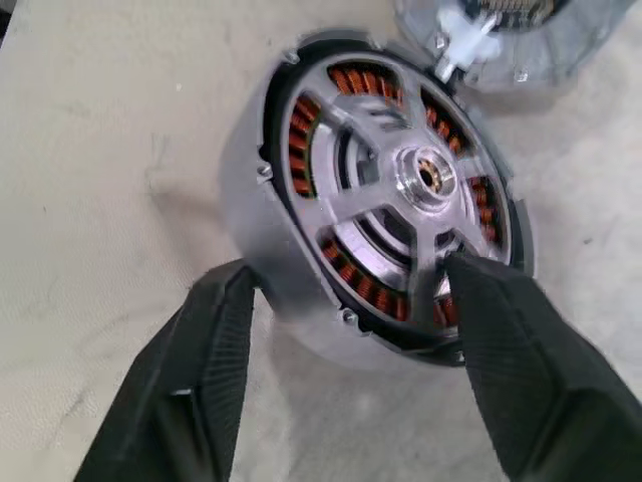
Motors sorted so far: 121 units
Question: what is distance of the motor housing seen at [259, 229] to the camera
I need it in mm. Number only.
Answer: 90

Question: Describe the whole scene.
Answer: A round silver motor with a spoked face and copper-colored windings sits tilted between two dark gripper fingers. Part of another round metal piece with a white piece on it is at the top right. Both are over a pale, slightly marked surface.

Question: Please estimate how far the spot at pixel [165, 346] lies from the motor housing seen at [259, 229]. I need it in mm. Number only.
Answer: 34

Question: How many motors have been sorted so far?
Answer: 121 units have been sorted so far.

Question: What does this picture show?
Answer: It shows a round, spoked metal motor between two black gripper fingers above a light-colored surface, with part of another metal piece behind it.

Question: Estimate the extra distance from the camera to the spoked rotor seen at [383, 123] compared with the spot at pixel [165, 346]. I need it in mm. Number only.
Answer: 48

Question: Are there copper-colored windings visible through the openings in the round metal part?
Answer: Yes, copper-colored windings are visible.

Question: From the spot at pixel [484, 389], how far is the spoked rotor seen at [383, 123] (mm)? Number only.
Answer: 74

